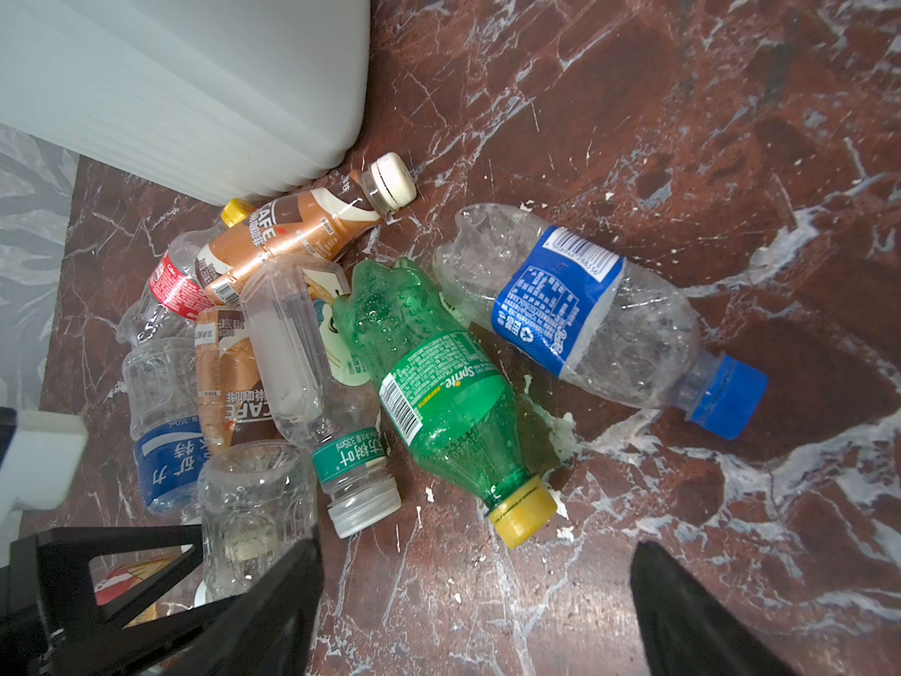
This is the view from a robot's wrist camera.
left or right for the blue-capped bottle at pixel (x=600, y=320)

right

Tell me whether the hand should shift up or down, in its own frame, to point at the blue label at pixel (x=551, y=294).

up

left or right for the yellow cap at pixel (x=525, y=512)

right

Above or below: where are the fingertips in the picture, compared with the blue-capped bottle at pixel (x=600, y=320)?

below

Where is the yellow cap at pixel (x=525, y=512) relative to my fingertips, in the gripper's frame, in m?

0.025 m to the right; 0.051 m down; 0.056 m forward

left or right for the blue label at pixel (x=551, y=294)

right

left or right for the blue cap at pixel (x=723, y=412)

right

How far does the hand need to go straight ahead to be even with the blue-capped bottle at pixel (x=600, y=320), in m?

0.102 m

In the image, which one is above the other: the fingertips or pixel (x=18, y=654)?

the fingertips

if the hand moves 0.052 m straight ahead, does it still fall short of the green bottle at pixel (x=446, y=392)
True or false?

true

